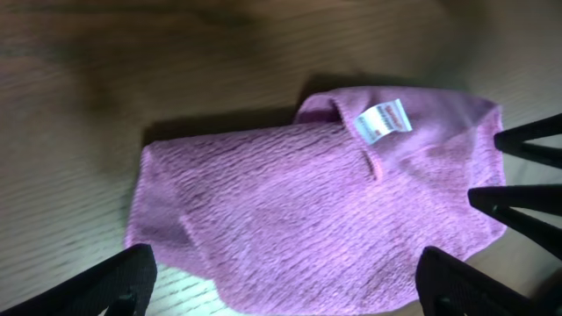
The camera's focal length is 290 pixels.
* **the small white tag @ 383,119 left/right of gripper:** Right
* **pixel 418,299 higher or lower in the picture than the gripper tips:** Lower
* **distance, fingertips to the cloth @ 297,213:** 84 millimeters
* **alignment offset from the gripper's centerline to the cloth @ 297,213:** 10 millimeters to the right / 38 millimeters down
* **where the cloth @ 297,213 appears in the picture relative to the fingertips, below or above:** Above
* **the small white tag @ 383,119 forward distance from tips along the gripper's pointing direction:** 99 millimeters
